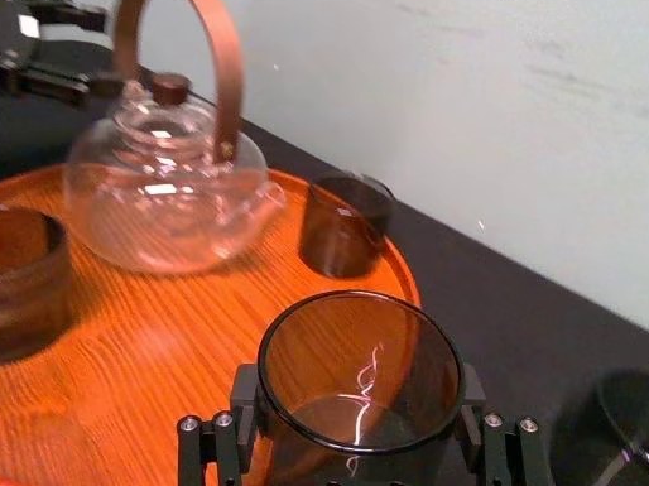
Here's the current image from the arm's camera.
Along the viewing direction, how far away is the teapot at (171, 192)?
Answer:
31.2 centimetres.
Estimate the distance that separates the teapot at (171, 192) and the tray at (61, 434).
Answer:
14.7 centimetres.
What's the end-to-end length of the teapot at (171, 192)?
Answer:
18.6 centimetres.
